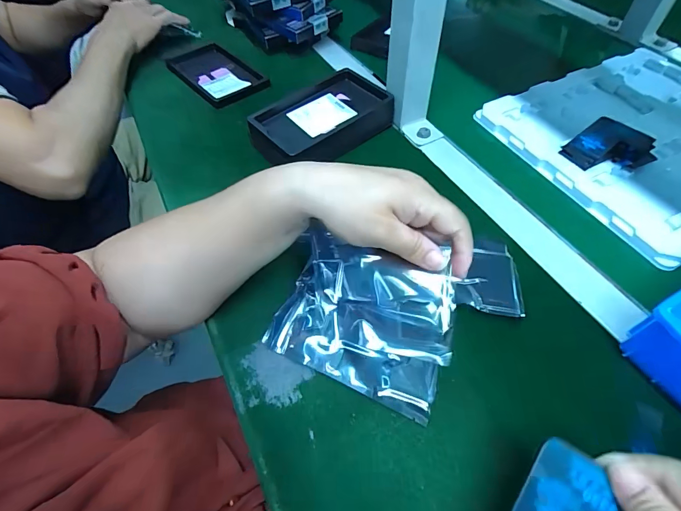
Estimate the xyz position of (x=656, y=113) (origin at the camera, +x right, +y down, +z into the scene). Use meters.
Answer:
(0.403, -0.181, 0.464)

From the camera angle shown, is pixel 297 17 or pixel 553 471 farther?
pixel 297 17

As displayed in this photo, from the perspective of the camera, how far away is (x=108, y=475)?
0.692 ft

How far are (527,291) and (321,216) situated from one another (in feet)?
0.708

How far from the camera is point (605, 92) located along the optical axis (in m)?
0.509

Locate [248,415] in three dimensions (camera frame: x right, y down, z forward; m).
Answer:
(-0.069, 0.120, 0.274)

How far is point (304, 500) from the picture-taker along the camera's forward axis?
0.794 feet

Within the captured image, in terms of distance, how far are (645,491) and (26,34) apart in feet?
3.612

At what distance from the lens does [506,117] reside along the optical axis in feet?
1.561

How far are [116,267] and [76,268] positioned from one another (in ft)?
0.085

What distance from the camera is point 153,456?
0.238m

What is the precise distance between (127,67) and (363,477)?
0.649 metres

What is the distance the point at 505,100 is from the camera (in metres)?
0.481

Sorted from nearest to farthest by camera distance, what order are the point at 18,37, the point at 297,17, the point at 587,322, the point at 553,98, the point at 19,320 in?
the point at 19,320 → the point at 587,322 → the point at 553,98 → the point at 297,17 → the point at 18,37

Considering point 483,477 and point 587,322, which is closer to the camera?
point 483,477

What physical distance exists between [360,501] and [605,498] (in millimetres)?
140

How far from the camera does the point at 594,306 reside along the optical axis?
0.320 metres

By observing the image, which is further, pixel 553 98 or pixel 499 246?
pixel 553 98

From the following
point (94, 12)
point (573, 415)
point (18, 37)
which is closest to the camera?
point (573, 415)

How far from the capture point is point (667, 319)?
0.244 meters

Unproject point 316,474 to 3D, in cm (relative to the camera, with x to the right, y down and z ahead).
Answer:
(-1.7, 15.1, 25.0)

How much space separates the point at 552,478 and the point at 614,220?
0.285m

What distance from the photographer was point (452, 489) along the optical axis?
0.240 m
